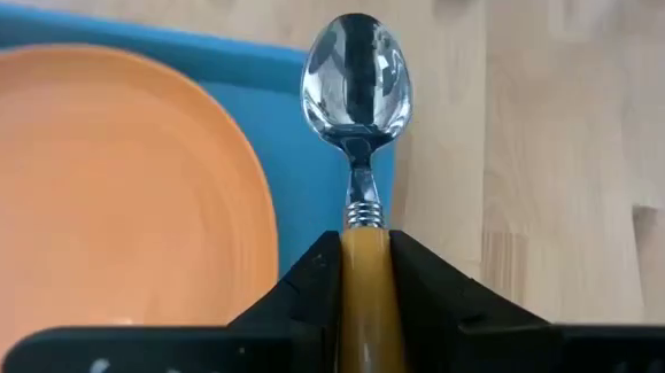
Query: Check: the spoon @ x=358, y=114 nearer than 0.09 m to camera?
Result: Nope.
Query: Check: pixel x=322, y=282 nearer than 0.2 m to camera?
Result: Yep.
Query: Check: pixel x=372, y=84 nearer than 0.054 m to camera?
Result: Nope.
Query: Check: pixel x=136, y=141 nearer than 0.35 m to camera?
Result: Yep.
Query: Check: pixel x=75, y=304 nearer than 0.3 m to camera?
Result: Yep.
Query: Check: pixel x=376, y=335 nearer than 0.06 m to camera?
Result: Nope.
